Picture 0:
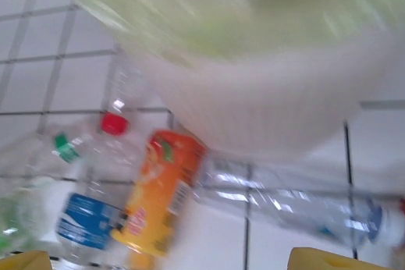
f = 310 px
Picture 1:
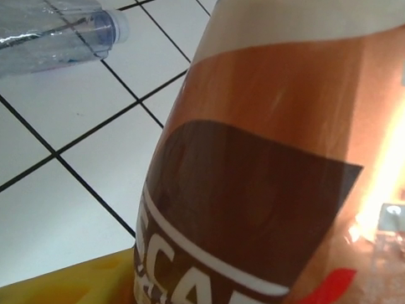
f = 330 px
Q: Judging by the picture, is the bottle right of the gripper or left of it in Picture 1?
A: left
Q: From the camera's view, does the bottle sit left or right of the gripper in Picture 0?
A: right
